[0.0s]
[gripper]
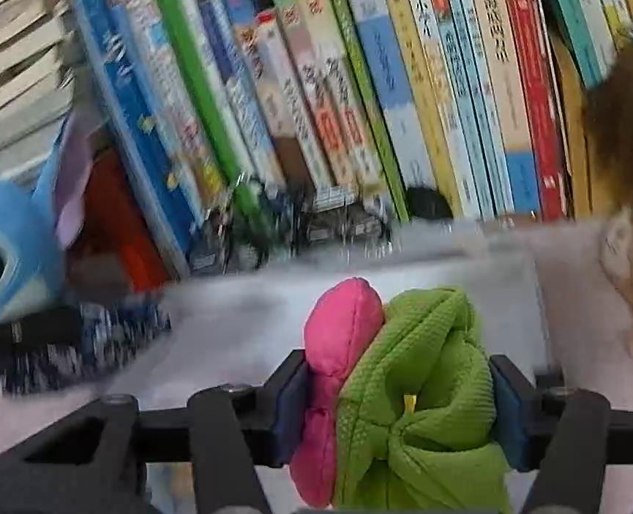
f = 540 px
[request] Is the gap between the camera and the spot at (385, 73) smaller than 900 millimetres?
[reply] Yes.
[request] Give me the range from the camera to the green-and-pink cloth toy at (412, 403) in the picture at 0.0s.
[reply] 129 millimetres.
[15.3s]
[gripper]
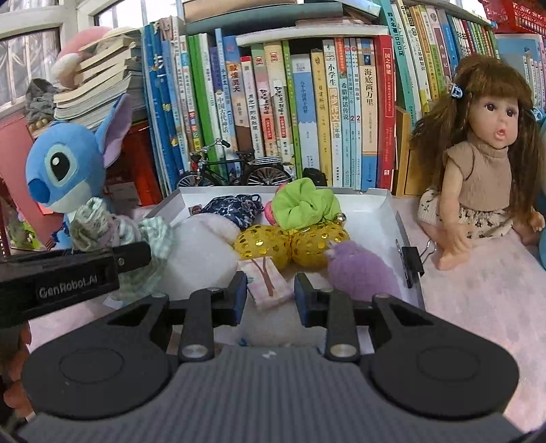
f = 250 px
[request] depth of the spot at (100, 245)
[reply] 148 millimetres.
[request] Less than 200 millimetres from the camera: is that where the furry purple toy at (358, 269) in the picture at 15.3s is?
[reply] Yes.
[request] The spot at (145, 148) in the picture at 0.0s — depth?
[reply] 447 millimetres.
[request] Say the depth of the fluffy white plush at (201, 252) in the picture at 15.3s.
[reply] 203 millimetres.
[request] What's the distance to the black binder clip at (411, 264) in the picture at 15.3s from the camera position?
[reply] 184 millimetres.
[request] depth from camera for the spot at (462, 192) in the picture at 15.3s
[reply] 229 millimetres.
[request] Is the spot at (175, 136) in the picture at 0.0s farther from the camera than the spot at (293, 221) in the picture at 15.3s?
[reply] Yes.
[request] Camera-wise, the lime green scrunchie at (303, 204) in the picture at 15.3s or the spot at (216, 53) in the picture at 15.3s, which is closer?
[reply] The lime green scrunchie at (303, 204) in the picture at 15.3s.
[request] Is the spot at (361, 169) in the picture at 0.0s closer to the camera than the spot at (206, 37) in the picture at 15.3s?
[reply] No.
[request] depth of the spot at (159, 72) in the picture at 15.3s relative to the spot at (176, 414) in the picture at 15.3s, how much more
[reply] 256 millimetres.
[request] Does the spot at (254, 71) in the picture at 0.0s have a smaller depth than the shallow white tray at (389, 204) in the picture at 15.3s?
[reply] No.
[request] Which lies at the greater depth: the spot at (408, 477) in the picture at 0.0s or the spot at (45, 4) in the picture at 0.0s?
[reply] The spot at (45, 4) in the picture at 0.0s.
